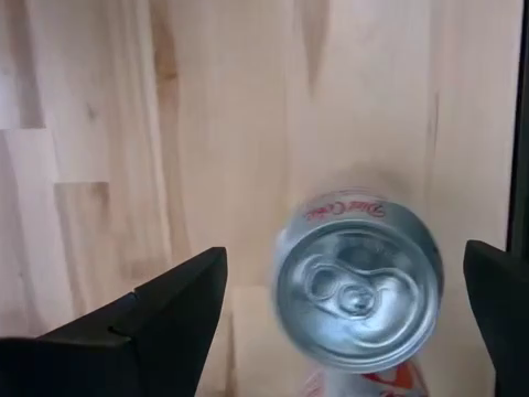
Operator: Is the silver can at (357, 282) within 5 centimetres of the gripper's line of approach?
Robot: yes
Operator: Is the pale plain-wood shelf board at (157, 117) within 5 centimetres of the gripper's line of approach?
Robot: no
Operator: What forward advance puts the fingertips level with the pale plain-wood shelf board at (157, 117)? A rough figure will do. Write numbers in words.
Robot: fifteen centimetres
